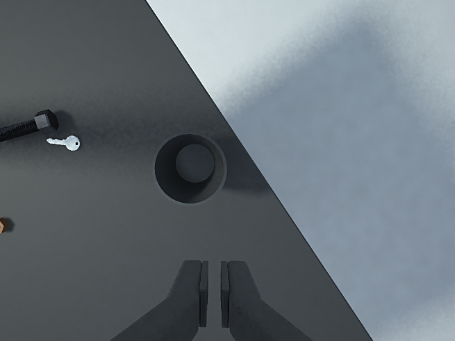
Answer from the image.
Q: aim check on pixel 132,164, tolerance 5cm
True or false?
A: False
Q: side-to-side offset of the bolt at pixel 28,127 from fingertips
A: Left 22.8cm
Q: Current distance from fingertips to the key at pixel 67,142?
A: 35.2cm
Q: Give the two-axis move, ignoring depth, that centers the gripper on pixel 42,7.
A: Left 21.0cm / up 21.4cm
